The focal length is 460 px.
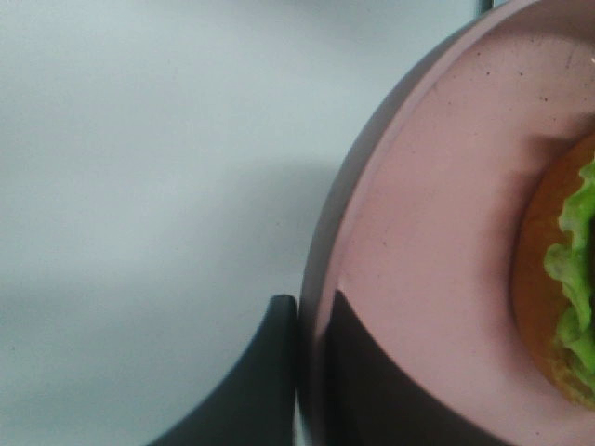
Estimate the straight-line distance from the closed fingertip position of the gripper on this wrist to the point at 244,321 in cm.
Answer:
20.0

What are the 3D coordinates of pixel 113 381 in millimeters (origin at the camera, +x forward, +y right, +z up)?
(268, -105, -100)

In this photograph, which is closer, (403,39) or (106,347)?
(106,347)

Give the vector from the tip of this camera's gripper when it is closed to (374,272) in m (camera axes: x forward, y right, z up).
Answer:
(0.006, 0.021, 0.013)

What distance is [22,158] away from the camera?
0.23 meters

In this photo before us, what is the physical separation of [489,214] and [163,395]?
22.8cm

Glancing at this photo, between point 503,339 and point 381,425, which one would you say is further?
point 503,339

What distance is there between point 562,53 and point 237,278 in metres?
0.22

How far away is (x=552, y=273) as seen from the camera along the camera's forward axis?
139 mm

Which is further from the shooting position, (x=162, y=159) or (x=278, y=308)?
(x=162, y=159)

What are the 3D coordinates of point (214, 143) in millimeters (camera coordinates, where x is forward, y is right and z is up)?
(287, -52, 39)

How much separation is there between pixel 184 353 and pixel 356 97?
213 millimetres

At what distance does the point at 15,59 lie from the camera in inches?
8.93

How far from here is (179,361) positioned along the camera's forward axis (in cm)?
28.9

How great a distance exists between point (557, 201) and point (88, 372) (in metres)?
0.24

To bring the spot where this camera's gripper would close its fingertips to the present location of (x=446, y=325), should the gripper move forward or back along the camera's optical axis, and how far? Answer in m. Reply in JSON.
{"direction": "forward", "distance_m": 0.020}

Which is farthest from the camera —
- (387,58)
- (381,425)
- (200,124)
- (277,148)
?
(387,58)

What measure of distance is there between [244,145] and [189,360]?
0.14 metres

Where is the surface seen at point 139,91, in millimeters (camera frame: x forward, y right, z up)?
(260, -88, 64)

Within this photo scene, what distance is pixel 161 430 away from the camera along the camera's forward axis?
28.7cm

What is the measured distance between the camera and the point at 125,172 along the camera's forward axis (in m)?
0.26

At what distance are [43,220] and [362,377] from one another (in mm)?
216

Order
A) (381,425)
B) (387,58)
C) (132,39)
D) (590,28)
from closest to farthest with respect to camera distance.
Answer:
(381,425)
(590,28)
(132,39)
(387,58)

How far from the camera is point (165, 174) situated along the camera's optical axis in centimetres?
27.2

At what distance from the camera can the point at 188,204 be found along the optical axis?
282 mm

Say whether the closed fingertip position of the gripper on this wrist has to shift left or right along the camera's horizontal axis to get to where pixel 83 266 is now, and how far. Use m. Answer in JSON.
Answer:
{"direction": "left", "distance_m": 0.116}

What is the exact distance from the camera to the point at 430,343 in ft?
0.45
